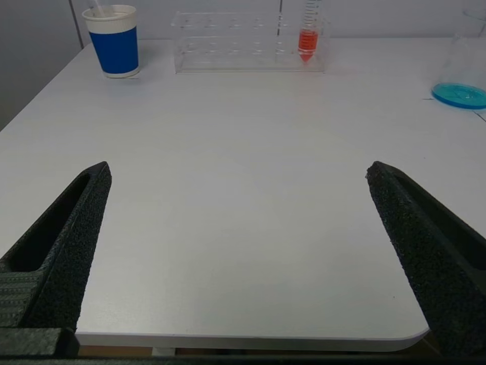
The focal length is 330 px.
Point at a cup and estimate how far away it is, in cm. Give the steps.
Pixel: (113, 28)
Edges: (92, 42), (136, 40)
Span in the image = √((136 - 92)² + (42 - 40)²) = 44 px
Real span ≈ 6.5 cm
Depth = focal length × real span / span in the image = 330 × 6.5 / 44 = 48.8 cm
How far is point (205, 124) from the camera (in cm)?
40.3
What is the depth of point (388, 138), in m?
0.370
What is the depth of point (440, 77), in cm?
44.1
